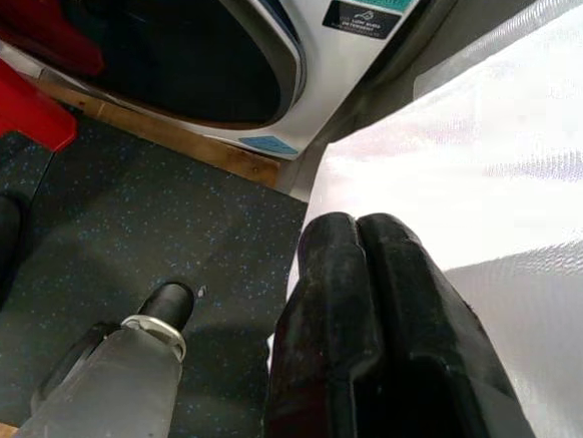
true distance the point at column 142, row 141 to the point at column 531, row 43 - 60.7 centimeters
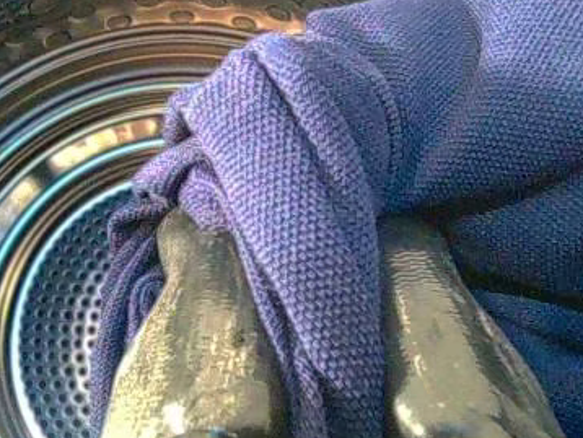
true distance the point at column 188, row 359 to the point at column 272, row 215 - 1.5 centimeters
